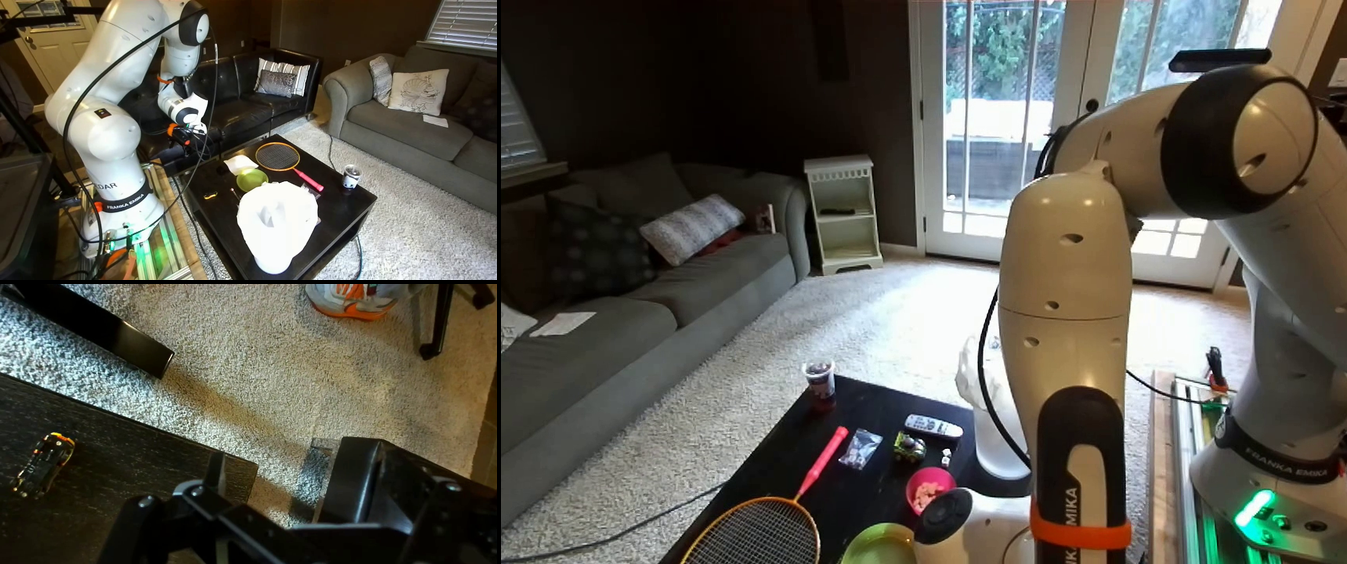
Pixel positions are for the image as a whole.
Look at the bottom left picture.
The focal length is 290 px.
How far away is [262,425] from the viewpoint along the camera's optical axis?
0.868 metres

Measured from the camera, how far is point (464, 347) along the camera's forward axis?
1189mm

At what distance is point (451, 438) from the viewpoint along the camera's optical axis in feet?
3.840

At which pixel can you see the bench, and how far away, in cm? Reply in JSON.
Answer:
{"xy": [124, 453], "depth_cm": 34.9}

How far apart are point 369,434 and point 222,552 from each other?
3.337ft

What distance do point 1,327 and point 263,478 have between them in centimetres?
73.5

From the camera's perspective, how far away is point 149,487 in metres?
0.360

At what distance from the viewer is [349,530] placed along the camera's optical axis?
0.308ft

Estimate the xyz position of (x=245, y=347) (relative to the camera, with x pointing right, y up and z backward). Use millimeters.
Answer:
(-8, 220, -845)

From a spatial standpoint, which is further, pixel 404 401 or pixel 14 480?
pixel 404 401

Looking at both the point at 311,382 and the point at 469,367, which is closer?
the point at 311,382

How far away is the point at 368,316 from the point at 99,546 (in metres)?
0.953

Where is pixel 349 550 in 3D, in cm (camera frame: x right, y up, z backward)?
(3.0, -3.7, -8.5)

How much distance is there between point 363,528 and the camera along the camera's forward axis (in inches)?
3.75

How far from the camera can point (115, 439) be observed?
34.5cm

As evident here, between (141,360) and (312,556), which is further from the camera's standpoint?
(141,360)

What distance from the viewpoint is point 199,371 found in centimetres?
79.7

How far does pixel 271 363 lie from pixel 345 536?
81.6 cm
